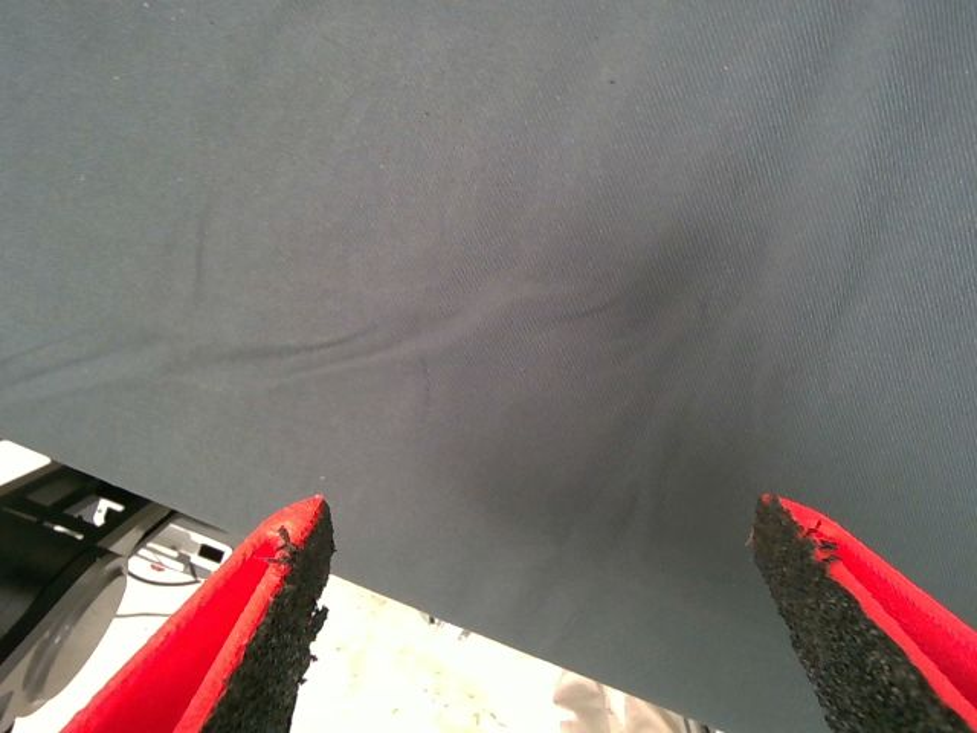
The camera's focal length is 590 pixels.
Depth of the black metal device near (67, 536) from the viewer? 474 mm
